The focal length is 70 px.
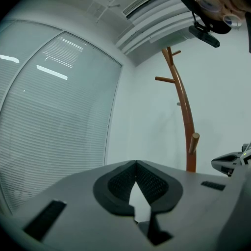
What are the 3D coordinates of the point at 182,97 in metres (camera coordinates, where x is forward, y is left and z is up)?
(0.194, -0.188, 0.095)

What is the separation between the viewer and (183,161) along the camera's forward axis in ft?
1.343

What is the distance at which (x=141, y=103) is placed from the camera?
0.790 m

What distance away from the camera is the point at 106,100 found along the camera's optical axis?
676 millimetres

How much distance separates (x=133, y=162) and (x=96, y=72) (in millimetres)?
810

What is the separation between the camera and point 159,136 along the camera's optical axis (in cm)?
59.0

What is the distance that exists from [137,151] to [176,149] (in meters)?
0.361

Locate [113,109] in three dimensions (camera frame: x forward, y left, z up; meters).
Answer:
(0.723, 0.120, 0.162)

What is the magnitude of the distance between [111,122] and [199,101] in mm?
777

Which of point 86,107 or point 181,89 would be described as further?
point 86,107

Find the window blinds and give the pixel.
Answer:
[51, 113]

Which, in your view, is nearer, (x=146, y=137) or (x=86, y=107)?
(x=86, y=107)

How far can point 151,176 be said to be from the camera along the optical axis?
69 millimetres

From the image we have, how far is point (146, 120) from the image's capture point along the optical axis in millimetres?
703

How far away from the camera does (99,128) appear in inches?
24.52

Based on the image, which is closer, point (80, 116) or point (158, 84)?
point (80, 116)

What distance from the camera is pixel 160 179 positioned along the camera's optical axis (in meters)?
0.058

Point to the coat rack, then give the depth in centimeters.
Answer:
(186,117), 18.2 centimeters

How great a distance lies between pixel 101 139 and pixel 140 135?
36.8cm
